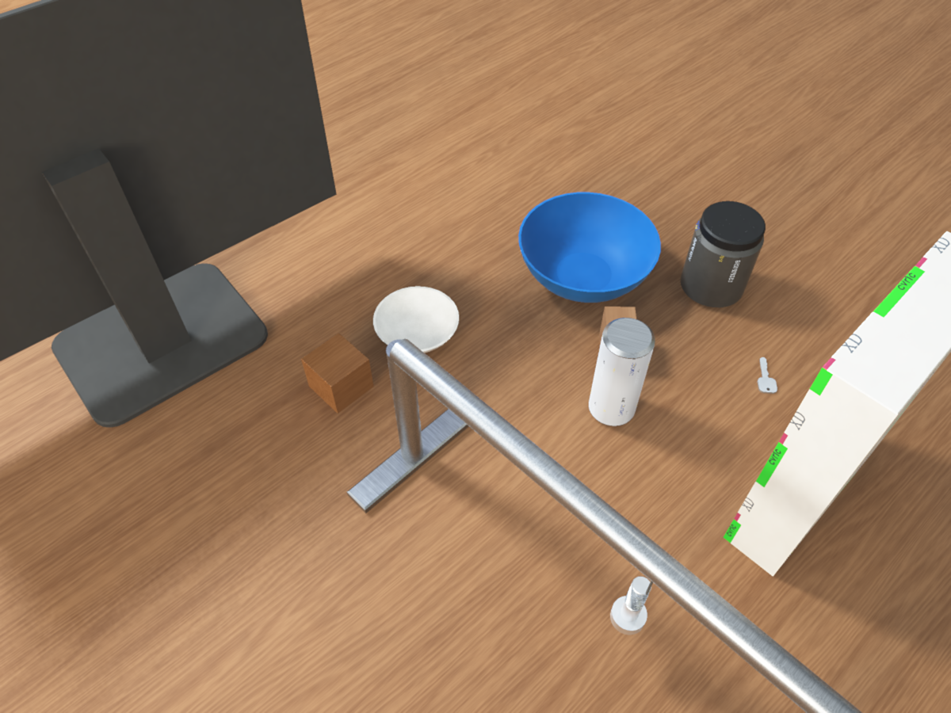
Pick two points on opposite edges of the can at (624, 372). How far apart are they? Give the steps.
Actual size ≈ 5.1 cm
Edges: (596, 367), (645, 376)
Size in the image = √((645 − 596)² + (376 − 367)²) = 50 px
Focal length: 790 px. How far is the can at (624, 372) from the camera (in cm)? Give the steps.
Distance from the camera = focal length × actual size ÷ size in the image = 790 × 5.1 ÷ 50 = 80.6 cm
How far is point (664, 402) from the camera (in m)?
0.915
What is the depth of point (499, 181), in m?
1.148
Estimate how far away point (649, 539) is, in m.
0.594
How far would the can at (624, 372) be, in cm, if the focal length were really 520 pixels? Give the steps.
Distance from the camera = focal length × actual size ÷ size in the image = 520 × 5.1 ÷ 50 = 53.0 cm
